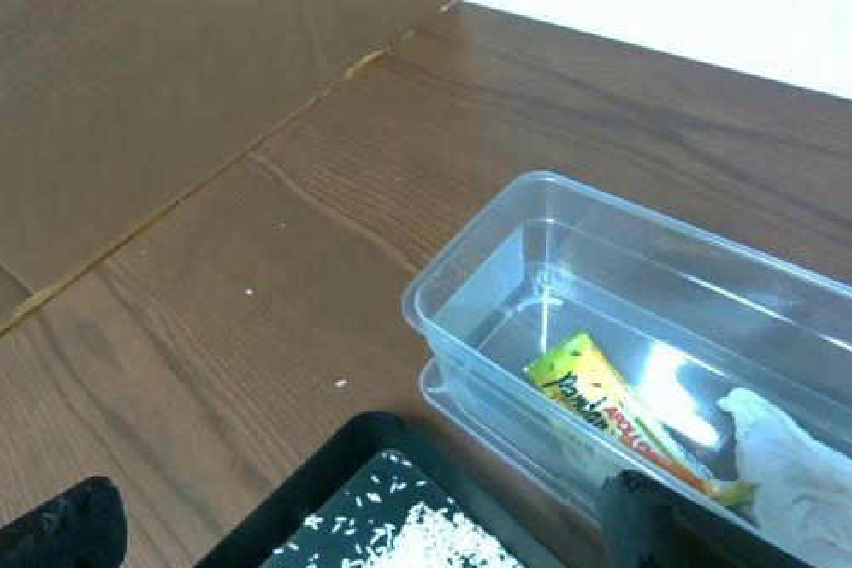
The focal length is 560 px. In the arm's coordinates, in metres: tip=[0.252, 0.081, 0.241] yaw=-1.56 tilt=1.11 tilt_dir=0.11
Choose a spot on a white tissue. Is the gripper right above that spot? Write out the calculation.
White tissue: pixel (827, 502)
Spot straight below the gripper: below the image
Offset right in the image ≈ 0.191 m
Offset up in the image ≈ 0.055 m
Image right, in the arm's axes = (cos(yaw), sin(yaw)) = (cos(-1.56), sin(-1.56)) = (0.011, -1.000)
Image up, in the arm's axes = (-sin(yaw), cos(yaw)) = (1.000, 0.011)
Move = offset right × image right + offset up × image up = 0.191 × (0.011, -1.000) + 0.055 × (1.000, 0.011) = (0.057, -0.190) m
Goal = tip + move = (0.252, 0.081) + (0.057, -0.190) = (0.309, -0.109) m
Distance to move = √(0.057² + (-0.190)²) = 0.198 m
Lined up (within 0.02 m)? 0.198 ≥ 0.02, so no
